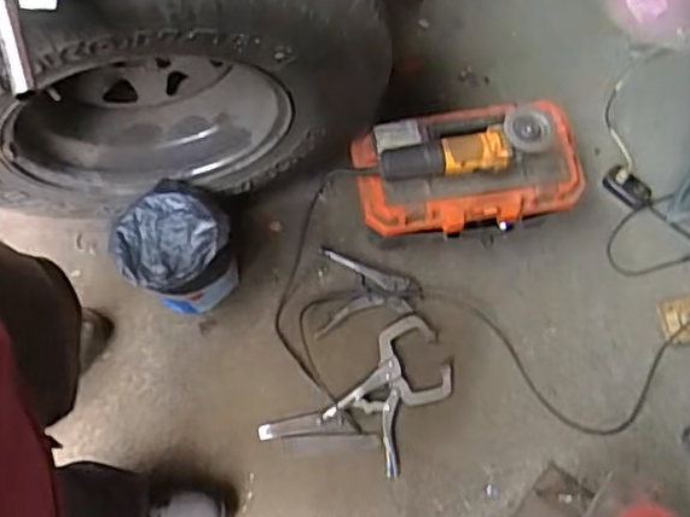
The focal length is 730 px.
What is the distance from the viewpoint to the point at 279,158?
123.5 cm

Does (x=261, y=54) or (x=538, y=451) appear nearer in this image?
(x=261, y=54)

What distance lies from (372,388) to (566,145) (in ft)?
1.788

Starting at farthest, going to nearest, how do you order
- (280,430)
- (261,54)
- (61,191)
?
1. (280,430)
2. (61,191)
3. (261,54)

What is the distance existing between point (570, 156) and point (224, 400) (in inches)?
29.28

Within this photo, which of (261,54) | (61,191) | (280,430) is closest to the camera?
(261,54)

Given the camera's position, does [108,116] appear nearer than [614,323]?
Yes

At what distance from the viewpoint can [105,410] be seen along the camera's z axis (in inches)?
51.81

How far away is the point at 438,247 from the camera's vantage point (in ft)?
4.623

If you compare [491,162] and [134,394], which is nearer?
[491,162]

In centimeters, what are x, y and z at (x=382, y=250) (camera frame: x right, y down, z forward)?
(7.2, -1.5, 140.4)

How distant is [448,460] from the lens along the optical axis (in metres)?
1.307

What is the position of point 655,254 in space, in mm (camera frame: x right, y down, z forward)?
(610, -8, 1427)

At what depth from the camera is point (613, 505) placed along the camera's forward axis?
3.485ft

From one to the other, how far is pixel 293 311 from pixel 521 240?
476 mm

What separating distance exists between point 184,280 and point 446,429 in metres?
0.539

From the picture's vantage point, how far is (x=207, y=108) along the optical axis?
1256 mm

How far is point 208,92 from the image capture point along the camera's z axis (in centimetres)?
124.5

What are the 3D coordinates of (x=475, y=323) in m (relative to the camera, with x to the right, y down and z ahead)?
(0.243, 0.120, 1.354)

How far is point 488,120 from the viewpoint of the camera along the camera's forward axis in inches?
48.15

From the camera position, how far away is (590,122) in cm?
150.4

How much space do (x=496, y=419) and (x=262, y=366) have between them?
0.434 m

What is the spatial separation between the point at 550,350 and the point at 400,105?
60.5 centimetres
